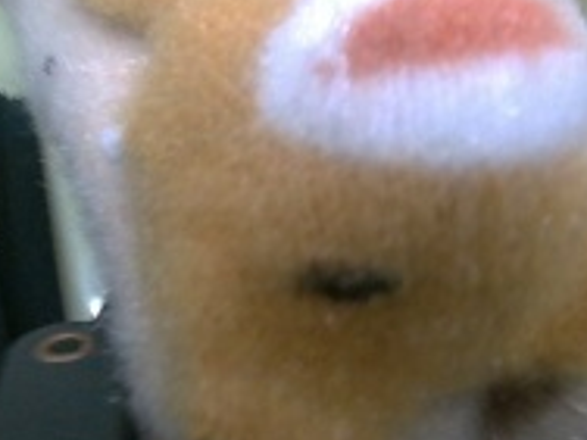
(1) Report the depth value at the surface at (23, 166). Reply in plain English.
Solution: Close to 12.5 centimetres.
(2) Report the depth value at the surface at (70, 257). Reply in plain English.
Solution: 12.6 centimetres, roughly.
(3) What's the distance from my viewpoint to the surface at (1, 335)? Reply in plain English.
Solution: Maybe 10.7 centimetres.
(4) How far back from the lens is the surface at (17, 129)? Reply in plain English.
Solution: It's 12.6 centimetres away.
